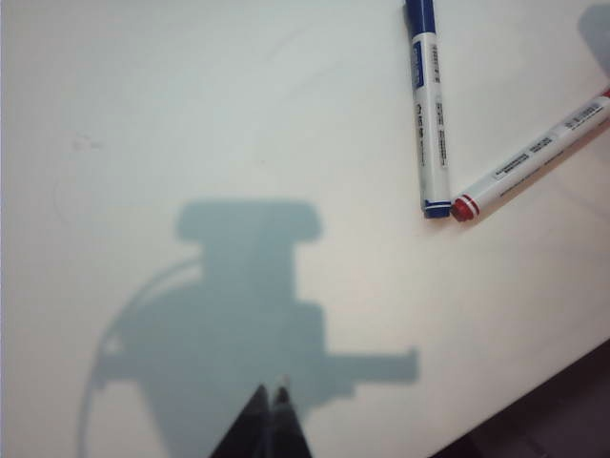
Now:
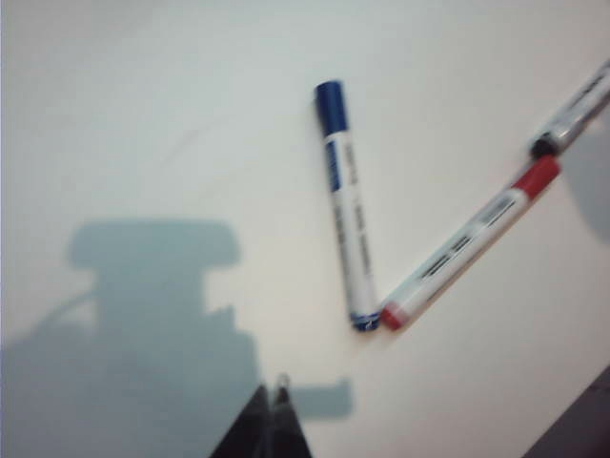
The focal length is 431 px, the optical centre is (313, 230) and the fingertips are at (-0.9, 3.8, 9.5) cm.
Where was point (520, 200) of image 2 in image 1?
[609, 107]
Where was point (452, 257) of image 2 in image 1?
[529, 157]
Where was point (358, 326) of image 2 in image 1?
[431, 213]
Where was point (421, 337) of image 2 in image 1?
[495, 230]
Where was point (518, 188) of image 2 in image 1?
[607, 97]
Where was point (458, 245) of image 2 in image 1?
[538, 146]
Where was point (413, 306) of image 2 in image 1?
[485, 201]
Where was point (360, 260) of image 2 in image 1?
[438, 153]
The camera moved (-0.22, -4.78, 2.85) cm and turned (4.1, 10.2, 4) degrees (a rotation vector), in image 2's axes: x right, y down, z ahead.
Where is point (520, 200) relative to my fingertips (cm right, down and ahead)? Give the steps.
Same point in image 1: (609, 107)
Lens distortion: small
Without the rotation = (609, 107) rotated by (-4.1, -10.2, -4) degrees = (497, 134)
Shift in y = 134 − 200 = -66 px
Pixels from centre = 134 − 230 = -96 px
Depth = (focal length × move down − pixels from centre × move ahead) / shift = (431 × (-4.78) − (-96) × 2.85) / (-66) = (-2060.18 − (-273.6)) / (-66) = -1786.58 / (-66) = 27.1 cm
Right of the camera = (x − centre x) × depth / focal length = (520 − 313) × 27.1 / 431 = 13.0 cm
Down from the camera = (y − centre y) × depth / focal length = (200 − 230) × 27.1 / 431 = -1.9 cm
Offset = (right, down, depth) − fingertips = (13.0, -1.9, 27.1) − (-0.9, 3.8, 9.5) = (13.9, -5.7, 17.6) cm
Between the fingers? no
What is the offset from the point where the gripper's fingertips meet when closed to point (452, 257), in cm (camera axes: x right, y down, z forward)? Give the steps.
Same point in image 1: (529, 157)
Lens distortion: small
Without the rotation = (529, 157) rotated by (-4.1, -10.2, -4) degrees = (434, 181)
Shift in y = 181 − 257 = -76 px
Pixels from centre = 181 − 230 = -49 px
Depth = (focal length × move down − pixels from centre × move ahead) / shift = (431 × (-4.78) − (-49) × 2.85) / (-76) = (-2060.18 − (-139.65)) / (-76) = -1920.53 / (-76) = 25.3 cm
Right of the camera = (x − centre x) × depth / focal length = (452 − 313) × 25.3 / 431 = 8.2 cm
Down from the camera = (y − centre y) × depth / focal length = (257 − 230) × 25.3 / 431 = 1.6 cm
Offset = (right, down, depth) − fingertips = (8.2, 1.6, 25.3) − (-0.9, 3.8, 9.5) = (9.1, -2.2, 15.8) cm
Between the fingers? no
